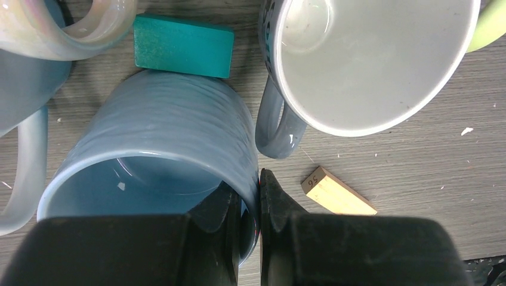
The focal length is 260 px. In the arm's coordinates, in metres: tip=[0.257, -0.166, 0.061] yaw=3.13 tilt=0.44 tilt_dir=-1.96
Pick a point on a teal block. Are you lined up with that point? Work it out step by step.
Teal block: at (179, 46)
Going straight down, the gripper lands at: (238, 139)
Error right in the picture ≈ -0.032 m
Error up in the picture ≈ 0.069 m
Picture right, in the arm's axes = (cos(yaw), sin(yaw)) = (cos(3.13), sin(3.13)) = (-1.000, 0.012)
Picture up, in the arm's axes = (-sin(yaw), cos(yaw)) = (-0.012, -1.000)
Move = error right * picture right + error up * picture up = -0.032 * (-1.000, 0.012) + 0.069 * (-0.012, -1.000) = (0.031, -0.069) m
Goal = tip + move = (0.257, -0.166) + (0.031, -0.069) = (0.288, -0.235) m
Distance to move = sqrt(0.031^2 + (-0.069)^2) = 0.076 m
Lined up (within 0.02 m)? 0.076 >= 0.02, so no
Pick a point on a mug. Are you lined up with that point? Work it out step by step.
Mug: at (363, 56)
Going straight down, the gripper lands at: (238, 139)
Error right in the picture ≈ 0.058 m
Error up in the picture ≈ 0.065 m
Picture right, in the arm's axes = (cos(yaw), sin(yaw)) = (cos(3.13), sin(3.13)) = (-1.000, 0.012)
Picture up, in the arm's axes = (-sin(yaw), cos(yaw)) = (-0.012, -1.000)
Move = error right * picture right + error up * picture up = 0.058 * (-1.000, 0.012) + 0.065 * (-0.012, -1.000) = (-0.059, -0.064) m
Goal = tip + move = (0.257, -0.166) + (-0.059, -0.064) = (0.198, -0.230) m
Distance to move = sqrt((-0.059)^2 + (-0.064)^2) = 0.087 m
Lined up (within 0.02 m)? 0.087 >= 0.02, so no
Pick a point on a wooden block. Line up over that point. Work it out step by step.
Wooden block: at (327, 190)
Going straight down, the gripper lands at: (238, 139)
Error right in the picture ≈ 0.072 m
Error up in the picture ≈ -0.046 m
Picture right, in the arm's axes = (cos(yaw), sin(yaw)) = (cos(3.13), sin(3.13)) = (-1.000, 0.012)
Picture up, in the arm's axes = (-sin(yaw), cos(yaw)) = (-0.012, -1.000)
Move = error right * picture right + error up * picture up = 0.072 * (-1.000, 0.012) + (-0.046) * (-0.012, -1.000) = (-0.071, 0.047) m
Goal = tip + move = (0.257, -0.166) + (-0.071, 0.047) = (0.186, -0.119) m
Distance to move = sqrt((-0.071)^2 + 0.047^2) = 0.085 m
Lined up before moving (within 0.02 m)? 0.085 >= 0.02, so no
